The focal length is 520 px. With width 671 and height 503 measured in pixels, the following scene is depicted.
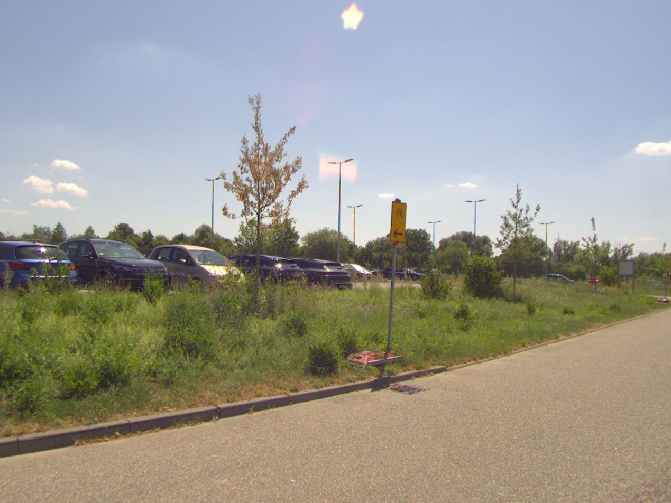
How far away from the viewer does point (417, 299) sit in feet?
54.0

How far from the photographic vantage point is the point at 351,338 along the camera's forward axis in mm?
8393

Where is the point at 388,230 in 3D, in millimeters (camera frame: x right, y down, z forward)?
(822, -326, 8545)

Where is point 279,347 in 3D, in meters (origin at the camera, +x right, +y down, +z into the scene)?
(-0.88, 1.43, 8.07)

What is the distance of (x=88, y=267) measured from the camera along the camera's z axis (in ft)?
43.4

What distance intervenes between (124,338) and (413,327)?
6501 mm

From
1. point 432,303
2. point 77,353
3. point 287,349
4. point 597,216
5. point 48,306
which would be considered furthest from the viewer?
point 597,216

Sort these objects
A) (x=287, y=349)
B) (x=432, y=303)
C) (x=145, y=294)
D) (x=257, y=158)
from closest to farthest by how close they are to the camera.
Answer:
(x=287, y=349) < (x=257, y=158) < (x=145, y=294) < (x=432, y=303)

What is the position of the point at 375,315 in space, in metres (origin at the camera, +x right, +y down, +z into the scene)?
(0.84, 1.33, 11.54)

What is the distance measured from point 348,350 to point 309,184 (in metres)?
4.30

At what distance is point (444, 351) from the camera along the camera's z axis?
944 centimetres

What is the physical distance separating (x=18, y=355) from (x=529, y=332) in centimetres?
1103

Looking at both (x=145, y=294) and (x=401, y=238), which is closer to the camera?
(x=401, y=238)

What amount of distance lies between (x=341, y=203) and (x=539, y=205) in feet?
81.4

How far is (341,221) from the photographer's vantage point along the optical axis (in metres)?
45.9

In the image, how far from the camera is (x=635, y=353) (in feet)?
37.2

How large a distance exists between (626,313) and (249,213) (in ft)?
54.0

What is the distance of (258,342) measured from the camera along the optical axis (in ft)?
26.1

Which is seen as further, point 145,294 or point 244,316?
point 145,294

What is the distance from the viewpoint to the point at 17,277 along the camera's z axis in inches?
416

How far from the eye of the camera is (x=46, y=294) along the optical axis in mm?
9730

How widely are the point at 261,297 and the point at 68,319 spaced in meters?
4.95

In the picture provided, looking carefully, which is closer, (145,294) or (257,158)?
(257,158)
